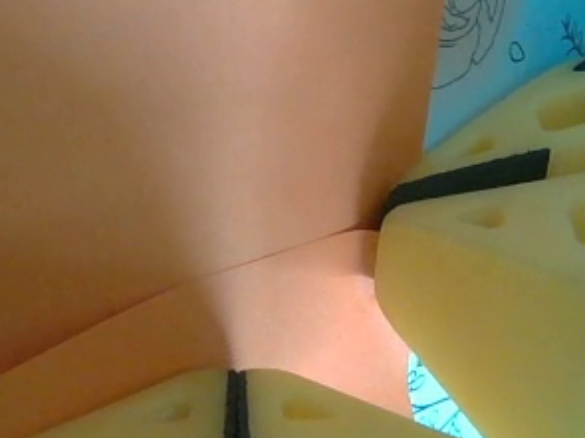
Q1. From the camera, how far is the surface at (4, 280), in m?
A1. approx. 0.069 m

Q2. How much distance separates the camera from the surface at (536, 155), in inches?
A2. approx. 3.9 in

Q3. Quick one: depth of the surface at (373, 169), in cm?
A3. approx. 10.2 cm

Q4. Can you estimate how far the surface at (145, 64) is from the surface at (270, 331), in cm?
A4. approx. 4.1 cm

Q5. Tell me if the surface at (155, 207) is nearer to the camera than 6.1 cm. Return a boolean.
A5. false

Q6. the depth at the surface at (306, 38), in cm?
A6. approx. 8.4 cm

